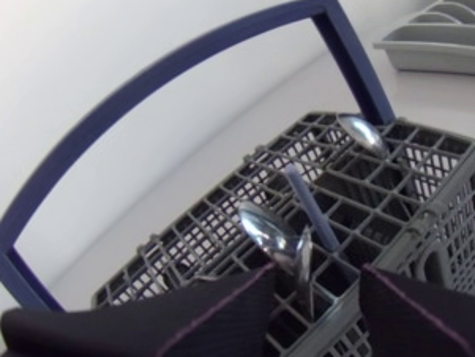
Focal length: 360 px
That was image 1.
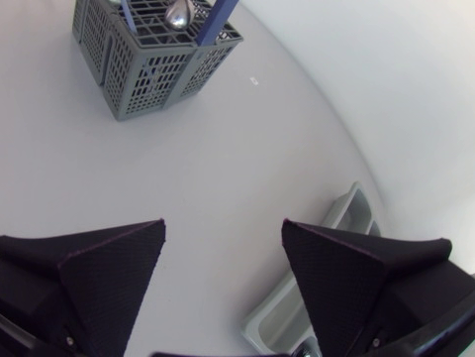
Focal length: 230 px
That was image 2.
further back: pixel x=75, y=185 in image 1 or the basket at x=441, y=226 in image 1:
Pixel x=75, y=185 in image 1.
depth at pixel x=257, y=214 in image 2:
0.31m.
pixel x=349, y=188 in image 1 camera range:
0.18m.
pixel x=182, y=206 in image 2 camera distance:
0.25m.
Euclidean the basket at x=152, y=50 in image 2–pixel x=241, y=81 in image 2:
0.26m.
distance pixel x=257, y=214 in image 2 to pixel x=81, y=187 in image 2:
0.23m.
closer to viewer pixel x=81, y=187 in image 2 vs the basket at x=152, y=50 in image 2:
The basket at x=152, y=50 in image 2.
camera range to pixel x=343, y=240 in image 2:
0.06m.
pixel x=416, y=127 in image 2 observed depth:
0.48m.
